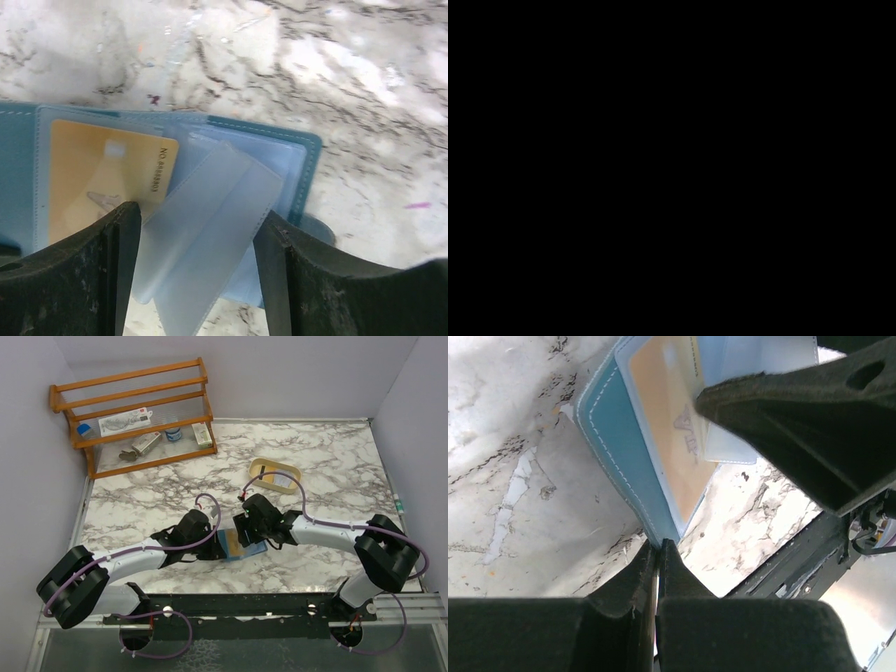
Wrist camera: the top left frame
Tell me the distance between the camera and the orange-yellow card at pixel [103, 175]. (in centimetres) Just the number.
14

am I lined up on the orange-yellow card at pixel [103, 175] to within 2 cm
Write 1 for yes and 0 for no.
0

